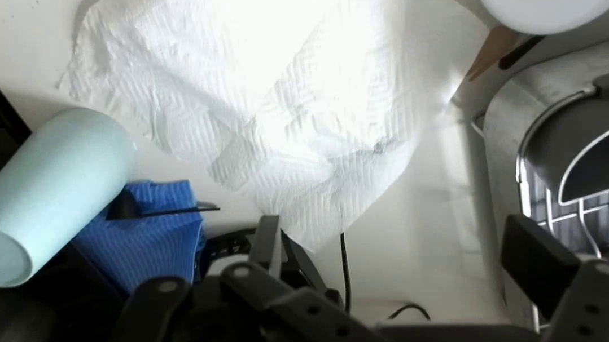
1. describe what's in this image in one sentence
A crumpled white paper towel lies on a pale surface, with a light teal cylinder and a blue ribbed cloth to the left, a metal rack to the right, and dark gripper parts along the bottom.
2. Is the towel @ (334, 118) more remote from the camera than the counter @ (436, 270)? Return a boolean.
False
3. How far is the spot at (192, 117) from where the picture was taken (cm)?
Roughly 40.9 centimeters
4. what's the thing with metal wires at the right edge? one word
rack
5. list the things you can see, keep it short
paper towel, teal cylinder, blue cloth, metal rack, black cable, white round object
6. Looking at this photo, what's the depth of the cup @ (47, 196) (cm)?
Roughly 31.3 centimeters
